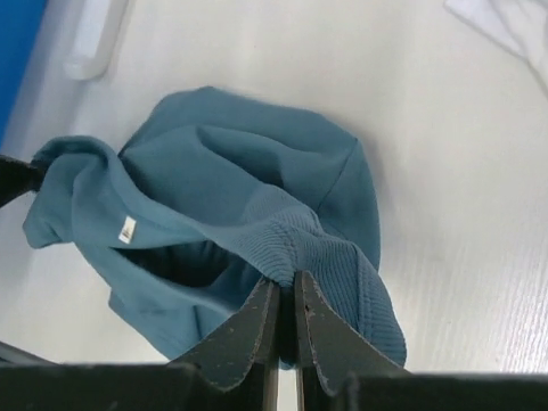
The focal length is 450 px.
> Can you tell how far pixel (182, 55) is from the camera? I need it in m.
The distance from the camera to pixel (182, 55) is 0.403m.
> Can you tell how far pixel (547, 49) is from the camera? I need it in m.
The distance from the camera to pixel (547, 49) is 0.281m.
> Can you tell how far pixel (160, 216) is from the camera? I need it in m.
The distance from the camera to pixel (160, 216) is 0.264m.
